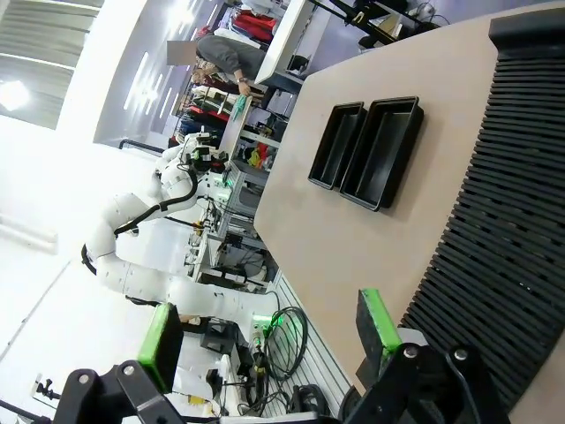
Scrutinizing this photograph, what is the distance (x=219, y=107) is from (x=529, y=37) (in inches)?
153.63

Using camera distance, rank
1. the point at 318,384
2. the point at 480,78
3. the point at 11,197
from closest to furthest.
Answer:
the point at 480,78, the point at 318,384, the point at 11,197

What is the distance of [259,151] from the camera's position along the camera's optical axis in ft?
14.38

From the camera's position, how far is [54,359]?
2.45 meters

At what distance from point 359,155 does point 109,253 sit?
857 millimetres

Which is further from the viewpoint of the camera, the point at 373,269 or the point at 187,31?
the point at 187,31

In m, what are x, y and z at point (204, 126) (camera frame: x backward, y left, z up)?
(-4.116, 1.072, 1.235)

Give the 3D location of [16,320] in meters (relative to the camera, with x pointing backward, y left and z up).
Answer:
(-2.553, 3.010, -1.148)

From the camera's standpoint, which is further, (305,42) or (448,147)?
(305,42)

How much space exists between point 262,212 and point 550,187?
957mm

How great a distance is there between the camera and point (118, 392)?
3.09 inches

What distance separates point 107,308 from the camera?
3.42 m

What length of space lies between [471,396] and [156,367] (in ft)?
0.33

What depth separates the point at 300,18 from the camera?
5.721 ft

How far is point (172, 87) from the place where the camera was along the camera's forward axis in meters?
6.46

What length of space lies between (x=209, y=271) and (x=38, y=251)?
9.981 ft

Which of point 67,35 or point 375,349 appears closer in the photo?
point 375,349

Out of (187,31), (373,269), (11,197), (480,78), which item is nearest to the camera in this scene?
(480,78)

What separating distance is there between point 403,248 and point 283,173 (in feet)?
2.10

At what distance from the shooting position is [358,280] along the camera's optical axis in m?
0.51

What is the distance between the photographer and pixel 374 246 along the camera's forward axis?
49.4 centimetres

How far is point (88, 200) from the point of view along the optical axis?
3.81 meters

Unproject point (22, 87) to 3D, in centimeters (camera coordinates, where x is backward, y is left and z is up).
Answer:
(-220.2, 258.8, 129.9)
